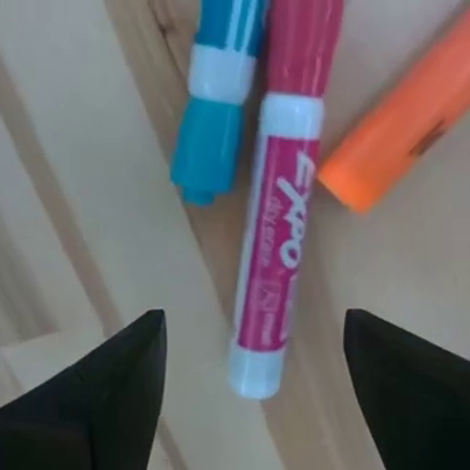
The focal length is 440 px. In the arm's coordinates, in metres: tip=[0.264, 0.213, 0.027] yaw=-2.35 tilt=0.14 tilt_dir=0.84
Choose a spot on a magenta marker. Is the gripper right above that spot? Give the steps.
Magenta marker: pixel (280, 234)
Where the gripper would land: (259, 290)
Offset right in the picture ≈ 0.005 m
Offset up in the picture ≈ 0.016 m
Picture right, in the arm's axes = (cos(yaw), sin(yaw)) = (cos(-2.35), sin(-2.35)) = (-0.703, -0.711)
Picture up, in the arm's axes = (-sin(yaw), cos(yaw)) = (0.711, -0.703)
Move = offset right × picture right + offset up × picture up = 0.005 × (-0.703, -0.711) + 0.016 × (0.711, -0.703) = (0.008, -0.015) m
New position = tip + move = (0.264, 0.213) + (0.008, -0.015) = (0.272, 0.198) m
Length of the move = √(0.008² + (-0.015)²) = 0.017 m
Lined up (within 0.02 m)? 0.017 < 0.02, so yes
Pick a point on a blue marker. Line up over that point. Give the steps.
Blue marker: pixel (219, 82)
Where the gripper would land: (259, 290)
Offset right in the picture ≈ -0.012 m
Offset up in the picture ≈ 0.055 m
Picture right, in the arm's axes = (cos(yaw), sin(yaw)) = (cos(-2.35), sin(-2.35)) = (-0.703, -0.711)
Picture up, in the arm's axes = (-sin(yaw), cos(yaw)) = (0.711, -0.703)
Move = offset right × picture right + offset up × picture up = -0.012 × (-0.703, -0.711) + 0.055 × (0.711, -0.703) = (0.048, -0.030) m
New position = tip + move = (0.264, 0.213) + (0.048, -0.030) = (0.312, 0.183) m
Length of the move = √(0.048² + (-0.030)²) = 0.057 m
Lined up before the move (within 0.02 m)? 0.057 ≥ 0.02, so no
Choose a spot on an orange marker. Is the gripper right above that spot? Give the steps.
Orange marker: pixel (431, 101)
Where the gripper would land: (259, 290)
Offset right in the picture ≈ 0.039 m
Offset up in the picture ≈ 0.051 m
Picture right, in the arm's axes = (cos(yaw), sin(yaw)) = (cos(-2.35), sin(-2.35)) = (-0.703, -0.711)
Picture up, in the arm's axes = (-sin(yaw), cos(yaw)) = (0.711, -0.703)
Move = offset right × picture right + offset up × picture up = 0.039 × (-0.703, -0.711) + 0.051 × (0.711, -0.703) = (0.009, -0.064) m
New position = tip + move = (0.264, 0.213) + (0.009, -0.064) = (0.273, 0.149) m
Length of the move = √(0.009² + (-0.064)²) = 0.065 m
Lined up (within 0.02 m)? 0.065 ≥ 0.02, so no
